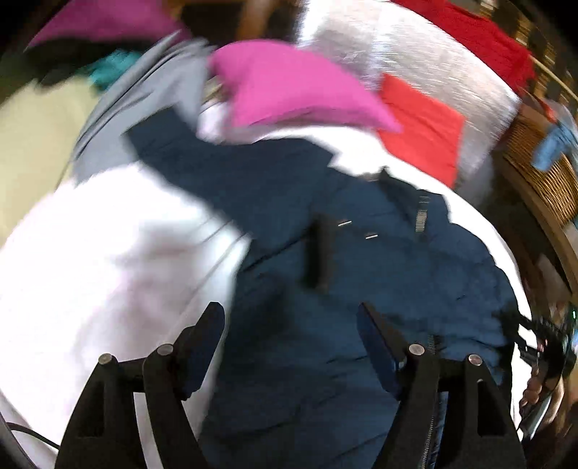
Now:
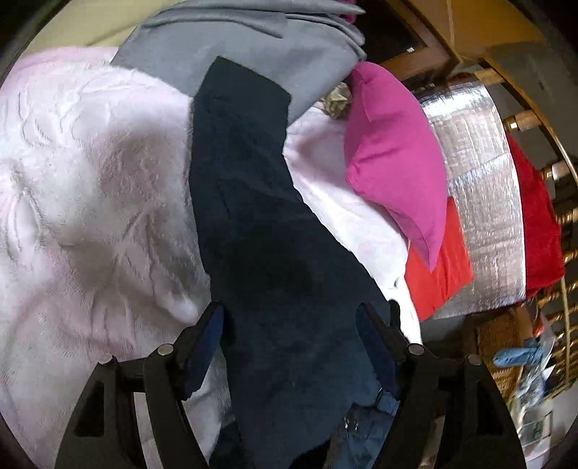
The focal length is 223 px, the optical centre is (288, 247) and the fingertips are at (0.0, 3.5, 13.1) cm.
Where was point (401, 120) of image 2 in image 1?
[253, 63]
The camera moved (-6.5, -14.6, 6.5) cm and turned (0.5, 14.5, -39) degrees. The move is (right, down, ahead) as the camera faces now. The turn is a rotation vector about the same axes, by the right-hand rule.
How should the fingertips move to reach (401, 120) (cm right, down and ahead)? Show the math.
In image 1: (253, 63)
Lens distortion: too large to triangulate
Depth by eye ≈ 22.9 cm
Right of the camera ≈ 14.7 cm
Down from the camera ≈ -16.7 cm
From the fingertips = (right, down, depth) − fingertips = (14.7, -16.7, 22.9) − (0.0, 3.5, 13.1) = (14.7, -20.2, 9.8) cm
If I closed now, would that point be between the fingertips? no
